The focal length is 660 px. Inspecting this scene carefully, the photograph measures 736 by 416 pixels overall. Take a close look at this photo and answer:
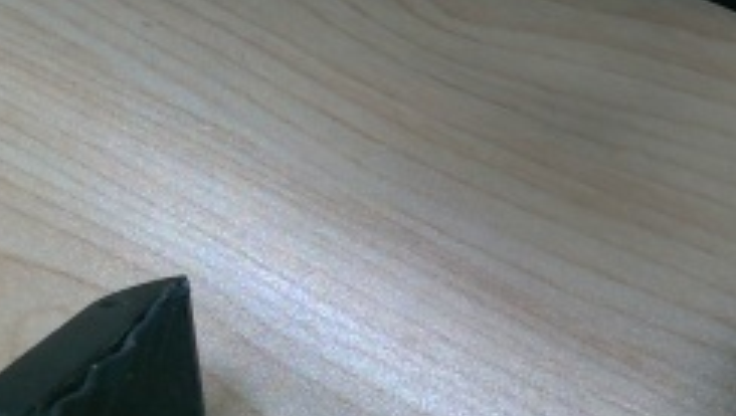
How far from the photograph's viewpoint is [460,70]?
131 mm

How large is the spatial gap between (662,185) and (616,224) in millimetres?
12

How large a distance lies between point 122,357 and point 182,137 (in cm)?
6.6

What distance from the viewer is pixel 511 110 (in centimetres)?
12.4

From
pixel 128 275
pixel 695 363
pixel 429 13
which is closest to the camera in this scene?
pixel 695 363

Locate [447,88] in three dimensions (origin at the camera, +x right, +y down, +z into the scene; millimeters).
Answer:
(16, -23, 128)

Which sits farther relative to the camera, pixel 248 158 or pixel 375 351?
pixel 248 158

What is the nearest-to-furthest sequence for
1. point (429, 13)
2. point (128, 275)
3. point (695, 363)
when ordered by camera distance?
point (695, 363), point (128, 275), point (429, 13)

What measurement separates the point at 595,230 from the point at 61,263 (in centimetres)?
9.1

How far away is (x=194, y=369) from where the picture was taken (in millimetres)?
84

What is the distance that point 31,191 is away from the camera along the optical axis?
0.13 meters

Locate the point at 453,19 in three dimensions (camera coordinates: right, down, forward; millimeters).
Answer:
(18, -39, 138)

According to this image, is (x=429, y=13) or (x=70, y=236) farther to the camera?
(x=429, y=13)

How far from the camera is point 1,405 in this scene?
6.0cm

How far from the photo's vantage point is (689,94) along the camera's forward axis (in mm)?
121

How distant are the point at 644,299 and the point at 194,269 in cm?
7.4

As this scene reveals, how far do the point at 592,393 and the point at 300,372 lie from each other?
4.5 centimetres

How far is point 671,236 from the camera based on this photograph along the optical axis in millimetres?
106

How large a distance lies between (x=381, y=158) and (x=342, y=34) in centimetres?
3.3

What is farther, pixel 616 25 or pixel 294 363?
pixel 616 25

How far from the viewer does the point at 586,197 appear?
0.11 meters

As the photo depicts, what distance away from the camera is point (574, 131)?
0.12m

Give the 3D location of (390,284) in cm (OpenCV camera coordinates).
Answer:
(0.4, 1.3, 10.7)
